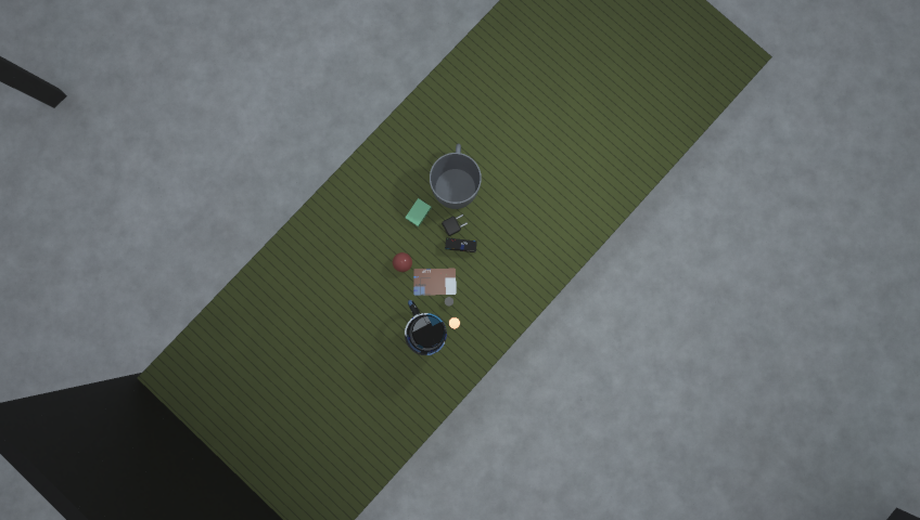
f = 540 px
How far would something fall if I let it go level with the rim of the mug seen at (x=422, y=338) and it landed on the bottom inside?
0.098 meters
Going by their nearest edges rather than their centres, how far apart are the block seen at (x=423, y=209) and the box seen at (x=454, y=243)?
0.062 meters
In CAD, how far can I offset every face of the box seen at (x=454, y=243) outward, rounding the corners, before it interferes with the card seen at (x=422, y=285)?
0.037 meters
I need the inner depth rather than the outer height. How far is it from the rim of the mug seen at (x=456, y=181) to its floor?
0.092 meters
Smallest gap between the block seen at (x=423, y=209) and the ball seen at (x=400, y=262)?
0.061 meters
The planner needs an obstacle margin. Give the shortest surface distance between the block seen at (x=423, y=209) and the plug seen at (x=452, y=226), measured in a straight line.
0.036 meters
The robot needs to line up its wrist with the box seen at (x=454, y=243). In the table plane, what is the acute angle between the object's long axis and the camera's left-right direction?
6°
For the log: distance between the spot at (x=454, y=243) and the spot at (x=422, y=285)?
0.110 meters
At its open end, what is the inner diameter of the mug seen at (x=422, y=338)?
0.072 meters
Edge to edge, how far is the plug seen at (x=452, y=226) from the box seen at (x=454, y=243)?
0.007 meters
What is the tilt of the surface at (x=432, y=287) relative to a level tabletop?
0°
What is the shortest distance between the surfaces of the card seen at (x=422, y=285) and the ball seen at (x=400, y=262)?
0.012 meters
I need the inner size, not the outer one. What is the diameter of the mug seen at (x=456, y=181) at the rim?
0.093 meters
